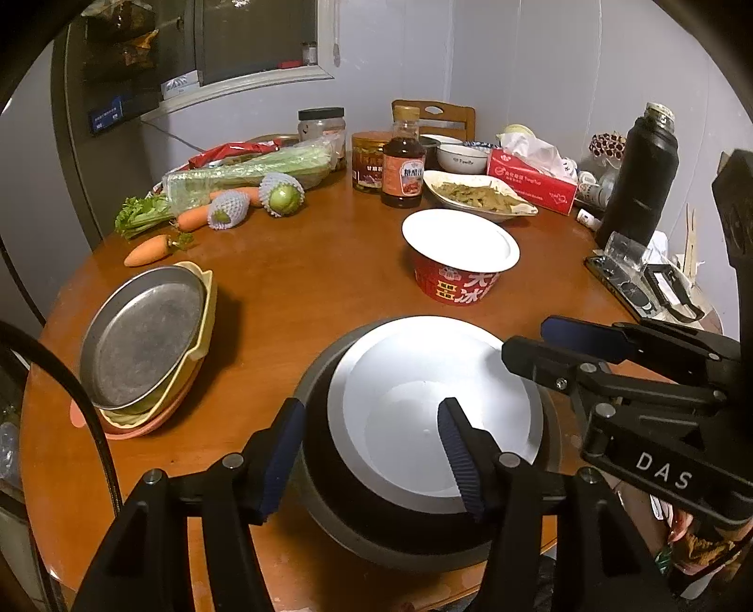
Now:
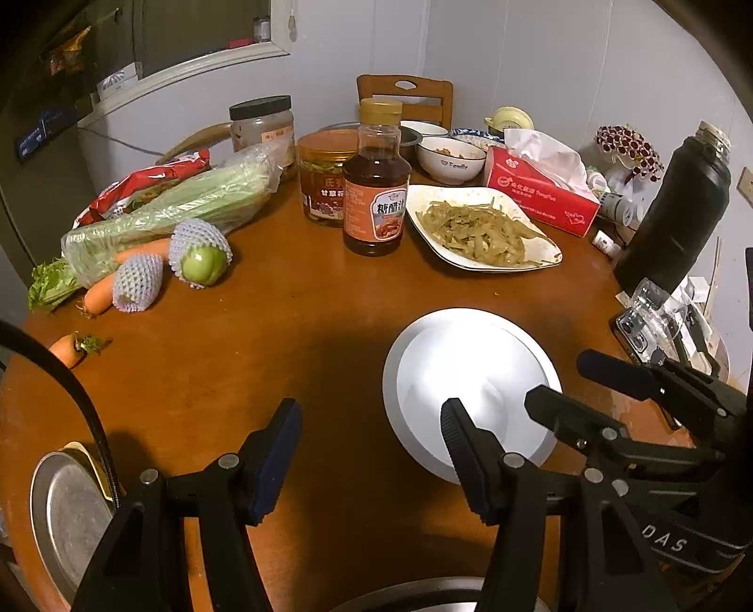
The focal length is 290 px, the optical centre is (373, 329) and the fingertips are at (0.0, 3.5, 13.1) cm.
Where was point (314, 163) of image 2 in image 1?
[363, 147]
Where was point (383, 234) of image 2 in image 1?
[408, 191]
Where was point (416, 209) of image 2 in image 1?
[432, 183]
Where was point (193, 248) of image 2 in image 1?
[280, 185]
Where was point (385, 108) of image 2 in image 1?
[411, 112]
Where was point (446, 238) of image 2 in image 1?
[453, 200]
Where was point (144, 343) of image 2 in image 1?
[226, 249]
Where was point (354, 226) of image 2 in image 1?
[388, 185]
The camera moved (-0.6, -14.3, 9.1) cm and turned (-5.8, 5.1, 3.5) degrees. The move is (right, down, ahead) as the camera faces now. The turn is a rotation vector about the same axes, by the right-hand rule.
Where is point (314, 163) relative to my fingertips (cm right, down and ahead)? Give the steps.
Same point in image 1: (363, 147)
Lens distortion: too large to triangulate
Estimated depth ≈ 25.7 cm
Right of the camera ≈ -6.1 cm
Down from the camera ≈ -17.0 cm
From the fingertips = (right, down, depth) - fingertips = (-6.1, -17.0, 25.7) - (0.0, 3.5, 13.1) = (-6.1, -20.5, 12.6) cm
If I closed now, would that point be between the fingertips? no
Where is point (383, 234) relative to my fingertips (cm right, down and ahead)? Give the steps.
Same point in image 1: (408, 191)
Lens distortion: too large to triangulate
Estimated depth ≈ 26.0 cm
Right of the camera ≈ 0.9 cm
Down from the camera ≈ -8.9 cm
From the fingertips = (right, down, depth) - fingertips = (0.9, -8.9, 26.0) - (0.0, 3.5, 13.1) = (0.9, -12.4, 12.9) cm
If I closed now, would that point be between the fingertips? no
